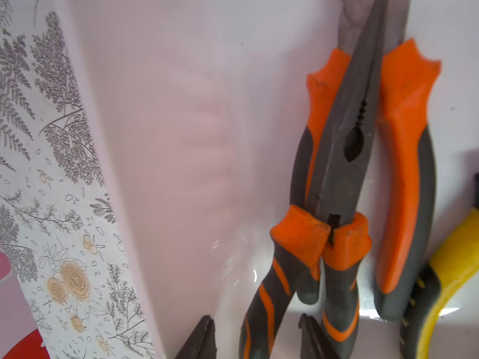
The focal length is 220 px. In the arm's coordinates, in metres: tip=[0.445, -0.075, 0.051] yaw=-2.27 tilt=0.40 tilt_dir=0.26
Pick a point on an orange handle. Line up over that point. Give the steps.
Orange handle: at (256, 318)
Going straight down, the gripper lands at: (264, 323)
Gap right in the image ≈ -0.001 m
Gap up in the image ≈ 0.007 m
Image right, in the arm's axes = (cos(yaw), sin(yaw)) = (cos(-2.27), sin(-2.27)) = (-0.644, -0.765)
Image up, in the arm's axes = (-sin(yaw), cos(yaw)) = (0.765, -0.644)
Move = gap right * image right + gap up * image up = -0.001 * (-0.644, -0.765) + 0.007 * (0.765, -0.644) = (0.006, -0.004) m
Goal = tip + move = (0.445, -0.075) + (0.006, -0.004) = (0.451, -0.079) m
Length of the move = sqrt(0.006^2 + (-0.004)^2) = 0.007 m
Lined up before the move (within 0.02 m)? 0.007 < 0.02, so yes
